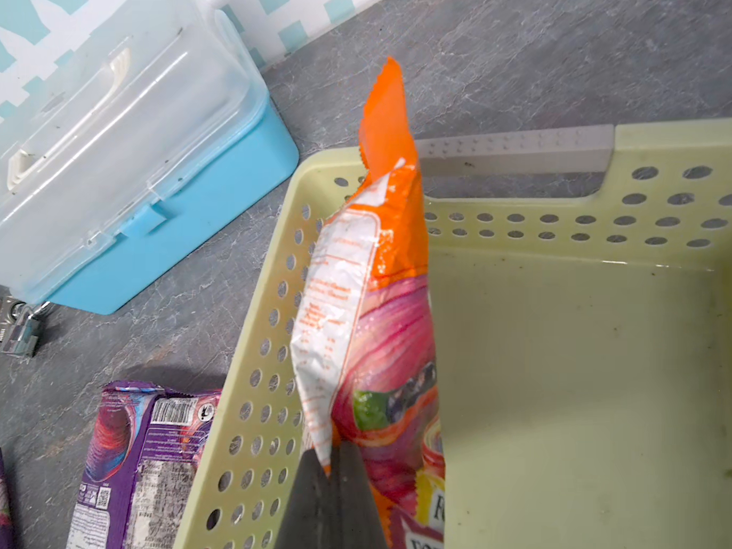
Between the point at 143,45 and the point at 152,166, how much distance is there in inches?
3.01

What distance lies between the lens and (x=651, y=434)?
0.173m

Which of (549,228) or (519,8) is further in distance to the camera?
(519,8)

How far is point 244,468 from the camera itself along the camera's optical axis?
0.171m

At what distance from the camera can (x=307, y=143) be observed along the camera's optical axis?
328 mm

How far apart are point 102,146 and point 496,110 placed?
278mm

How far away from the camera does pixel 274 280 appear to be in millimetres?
188

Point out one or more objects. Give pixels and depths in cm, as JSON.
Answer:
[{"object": "pale yellow-green basket", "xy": [601, 351], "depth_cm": 19.0}, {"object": "orange candy bag", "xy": [378, 295], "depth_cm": 9.1}]

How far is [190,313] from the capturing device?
0.995ft

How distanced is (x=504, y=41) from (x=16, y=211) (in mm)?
382

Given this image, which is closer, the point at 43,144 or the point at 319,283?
the point at 319,283

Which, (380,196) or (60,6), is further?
(60,6)

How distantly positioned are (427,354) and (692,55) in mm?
265

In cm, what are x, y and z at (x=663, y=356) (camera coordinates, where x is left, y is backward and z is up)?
(-13.6, -18.1, -3.6)

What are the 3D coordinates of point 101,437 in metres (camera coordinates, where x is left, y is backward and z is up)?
(0.205, -0.256, -0.118)

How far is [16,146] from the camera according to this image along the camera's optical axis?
261mm

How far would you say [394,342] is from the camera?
92mm

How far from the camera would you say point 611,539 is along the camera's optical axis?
0.165 m
